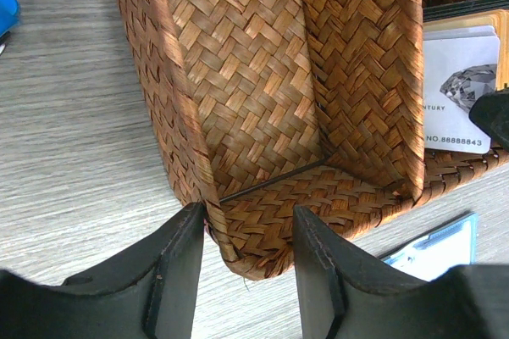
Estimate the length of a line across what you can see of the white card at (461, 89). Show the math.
Real size ~ 5.8 cm
Endpoints: (461, 38), (461, 151)
Size in pixels = 151 - 38 = 113 px
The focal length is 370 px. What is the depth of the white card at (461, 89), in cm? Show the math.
Distance = focal length * real size / size in pixels = 370 * 5.8 / 113 = 19.0 cm
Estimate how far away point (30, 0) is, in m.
0.149
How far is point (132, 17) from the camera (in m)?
0.141
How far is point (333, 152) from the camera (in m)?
0.221
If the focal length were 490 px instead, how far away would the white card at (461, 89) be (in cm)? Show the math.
Distance = focal length * real size / size in pixels = 490 * 5.8 / 113 = 25.2 cm
